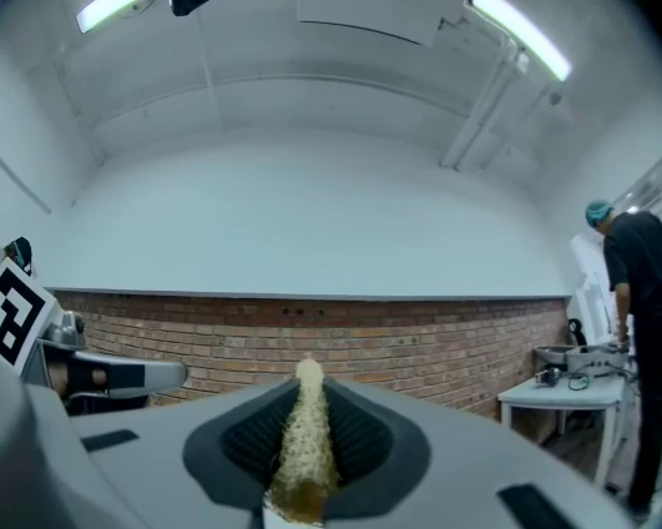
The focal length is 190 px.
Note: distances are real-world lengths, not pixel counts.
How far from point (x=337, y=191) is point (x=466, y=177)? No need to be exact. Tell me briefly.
About 5ft.
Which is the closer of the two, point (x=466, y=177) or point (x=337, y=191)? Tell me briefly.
Closer: point (x=337, y=191)
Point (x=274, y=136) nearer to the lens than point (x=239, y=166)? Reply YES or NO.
NO.
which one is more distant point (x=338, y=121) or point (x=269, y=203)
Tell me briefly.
Point (x=338, y=121) is the more distant one.
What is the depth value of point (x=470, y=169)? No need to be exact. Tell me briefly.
Around 6ft.
